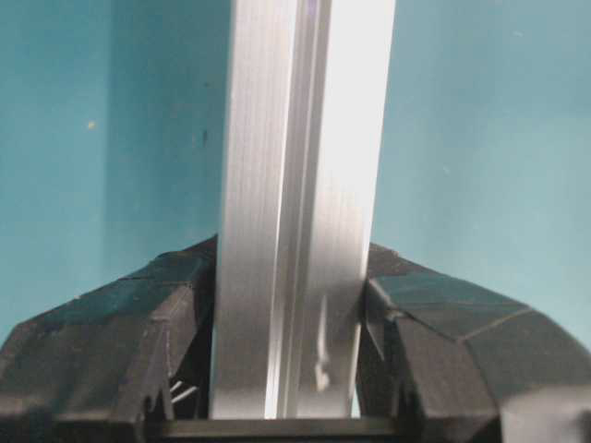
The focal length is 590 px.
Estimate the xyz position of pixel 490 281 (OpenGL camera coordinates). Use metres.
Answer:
(0.103, -0.032, -0.295)

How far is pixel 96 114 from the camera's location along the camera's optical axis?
0.27 m

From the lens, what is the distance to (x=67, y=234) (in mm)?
282

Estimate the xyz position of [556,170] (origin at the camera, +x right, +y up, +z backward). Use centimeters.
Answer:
(13.2, 2.3, -28.5)

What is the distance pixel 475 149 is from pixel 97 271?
19.2 centimetres

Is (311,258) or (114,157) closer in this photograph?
(311,258)

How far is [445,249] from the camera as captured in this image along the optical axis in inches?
11.46

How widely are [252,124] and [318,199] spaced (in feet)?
0.06

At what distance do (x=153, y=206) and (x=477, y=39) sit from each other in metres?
0.17

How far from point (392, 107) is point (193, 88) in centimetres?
9.4

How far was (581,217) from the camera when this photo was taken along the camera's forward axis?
0.29 meters

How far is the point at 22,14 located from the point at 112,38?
40 mm

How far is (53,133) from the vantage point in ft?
0.89

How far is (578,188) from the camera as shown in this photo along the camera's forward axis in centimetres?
28.7

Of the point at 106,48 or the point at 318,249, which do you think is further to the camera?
the point at 106,48

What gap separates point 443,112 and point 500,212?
57 mm

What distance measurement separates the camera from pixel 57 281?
28.6 centimetres

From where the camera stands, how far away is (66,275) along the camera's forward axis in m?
0.29

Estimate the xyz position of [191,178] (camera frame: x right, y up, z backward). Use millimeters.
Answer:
(-44, 19, -279)

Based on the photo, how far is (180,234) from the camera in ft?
0.93
